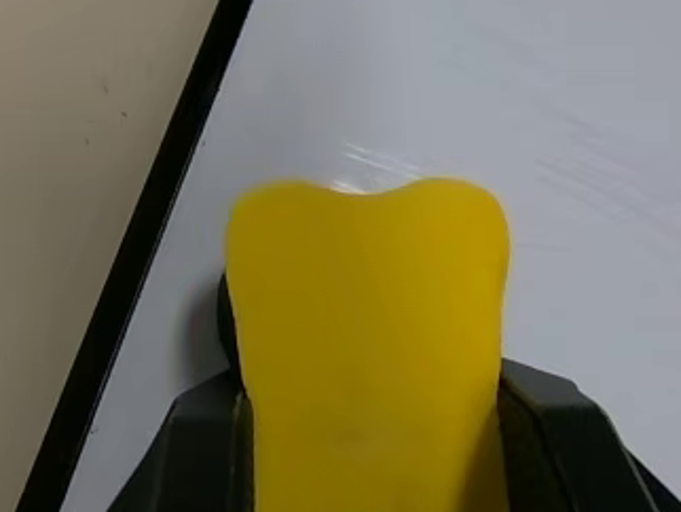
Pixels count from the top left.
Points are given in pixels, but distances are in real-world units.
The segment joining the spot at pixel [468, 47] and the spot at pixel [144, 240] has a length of 2.3in.
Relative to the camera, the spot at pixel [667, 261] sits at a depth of 5.0in.
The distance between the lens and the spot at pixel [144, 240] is 4.2in.
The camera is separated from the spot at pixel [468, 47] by 5.1in.
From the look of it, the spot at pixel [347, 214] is 3.9in from the camera.
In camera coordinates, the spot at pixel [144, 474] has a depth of 3.0in.
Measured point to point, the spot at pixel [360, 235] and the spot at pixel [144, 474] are 1.5in apart.
